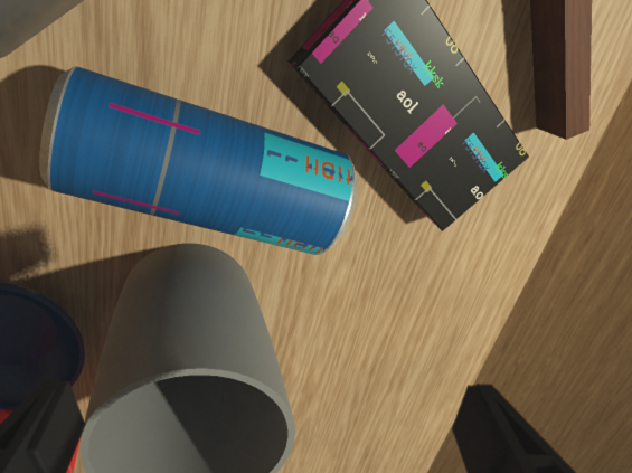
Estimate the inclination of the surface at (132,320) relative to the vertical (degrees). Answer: 2
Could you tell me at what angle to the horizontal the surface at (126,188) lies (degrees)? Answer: 20
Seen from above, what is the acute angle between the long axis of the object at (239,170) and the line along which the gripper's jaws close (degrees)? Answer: 20
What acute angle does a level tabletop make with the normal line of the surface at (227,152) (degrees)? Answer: 52
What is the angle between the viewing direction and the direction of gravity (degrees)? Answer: 31
